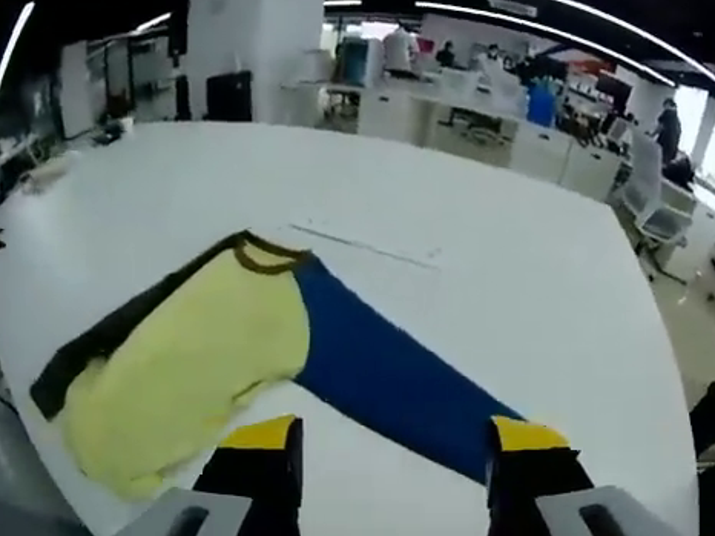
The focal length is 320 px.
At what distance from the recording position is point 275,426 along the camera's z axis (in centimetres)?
9.4

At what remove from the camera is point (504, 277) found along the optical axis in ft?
1.611

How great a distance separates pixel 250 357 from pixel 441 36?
21.577 ft

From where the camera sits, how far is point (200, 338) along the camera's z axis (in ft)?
1.218

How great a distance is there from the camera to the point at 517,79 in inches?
70.69

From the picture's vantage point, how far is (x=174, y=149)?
39.26 inches

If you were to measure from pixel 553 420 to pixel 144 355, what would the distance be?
48.3 cm

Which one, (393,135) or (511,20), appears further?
(511,20)

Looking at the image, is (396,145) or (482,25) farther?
(482,25)

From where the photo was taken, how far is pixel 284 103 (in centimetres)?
282.3

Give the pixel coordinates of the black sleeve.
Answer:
[108,332]

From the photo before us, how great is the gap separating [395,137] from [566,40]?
16.139 feet

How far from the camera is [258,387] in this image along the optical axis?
0.327 meters

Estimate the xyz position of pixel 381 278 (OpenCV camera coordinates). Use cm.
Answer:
(3.5, 1.6, 48.1)

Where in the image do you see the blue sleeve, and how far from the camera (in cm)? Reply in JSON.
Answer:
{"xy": [399, 386], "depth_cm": 33.4}

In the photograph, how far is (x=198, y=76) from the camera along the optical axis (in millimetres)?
2600

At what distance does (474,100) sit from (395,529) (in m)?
2.410

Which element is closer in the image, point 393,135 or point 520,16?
point 393,135

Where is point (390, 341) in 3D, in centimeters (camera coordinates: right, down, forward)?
(3.9, 8.9, 38.4)
